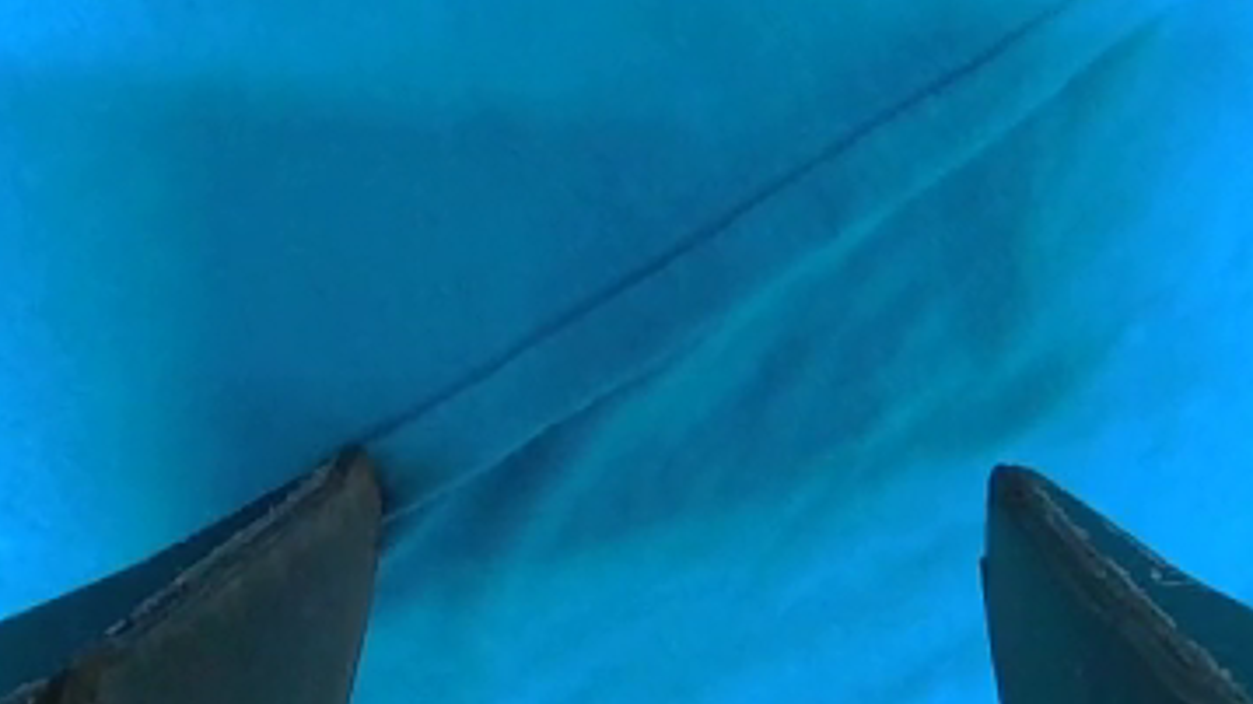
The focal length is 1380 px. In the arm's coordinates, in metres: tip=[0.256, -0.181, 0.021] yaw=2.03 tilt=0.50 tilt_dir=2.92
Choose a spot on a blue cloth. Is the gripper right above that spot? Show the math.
Blue cloth: pixel (712, 19)
Going straight down, the gripper lands at: (636, 419)
Gap right in the image ≈ 0.009 m
Gap up in the image ≈ 0.047 m
Image right, in the arm's axes = (cos(yaw), sin(yaw)) = (cos(2.03), sin(2.03)) = (-0.443, 0.896)
Image up, in the arm's axes = (-sin(yaw), cos(yaw)) = (-0.896, -0.443)
Move = gap right · image right + gap up · image up = 0.009 · (-0.443, 0.896) + 0.047 · (-0.896, -0.443) = (-0.046, -0.013) m
Target = tip + move = (0.256, -0.181) + (-0.046, -0.013) = (0.210, -0.194) m
Length of the move = √((-0.046)² + (-0.013)²) = 0.048 m
Lined up (within 0.02 m)? 0.048 ≥ 0.02, so no
